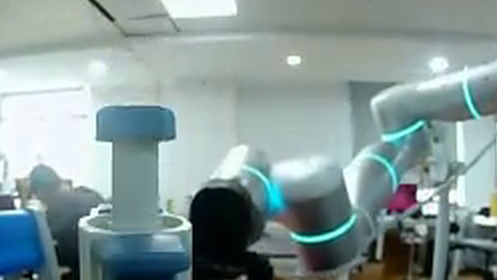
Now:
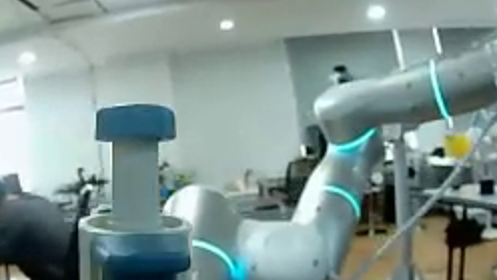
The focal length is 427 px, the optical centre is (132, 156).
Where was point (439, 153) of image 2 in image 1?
[485, 212]
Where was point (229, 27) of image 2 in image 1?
[295, 62]
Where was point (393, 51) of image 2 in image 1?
hidden
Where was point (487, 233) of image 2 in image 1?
out of view
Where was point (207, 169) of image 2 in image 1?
hidden
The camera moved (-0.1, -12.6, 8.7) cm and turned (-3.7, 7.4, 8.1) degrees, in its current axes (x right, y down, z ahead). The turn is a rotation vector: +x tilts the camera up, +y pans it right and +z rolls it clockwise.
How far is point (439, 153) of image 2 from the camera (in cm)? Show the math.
In image 1: (485, 212)
Lens distortion: too large to triangulate
Depth: about 466.5 cm
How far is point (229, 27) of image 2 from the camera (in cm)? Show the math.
In image 1: (295, 62)
Lens distortion: too large to triangulate
Depth: about 466.6 cm
